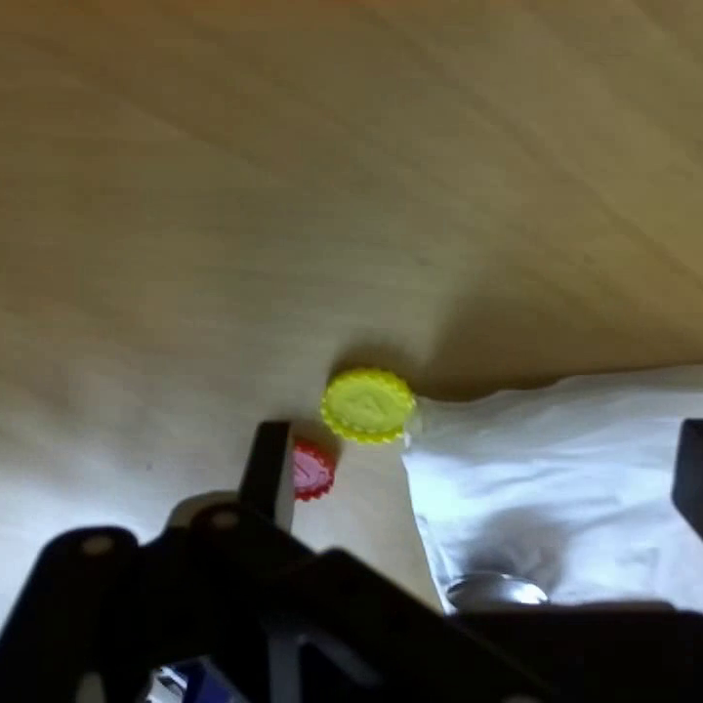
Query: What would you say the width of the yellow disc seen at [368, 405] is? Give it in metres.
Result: 0.032
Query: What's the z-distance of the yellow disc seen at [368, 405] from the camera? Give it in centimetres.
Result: 24.5
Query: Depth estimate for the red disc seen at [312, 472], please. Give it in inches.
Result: 10.9
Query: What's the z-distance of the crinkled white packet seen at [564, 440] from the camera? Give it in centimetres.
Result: 24.4
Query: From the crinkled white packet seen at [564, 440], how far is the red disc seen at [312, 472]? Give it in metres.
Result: 0.094
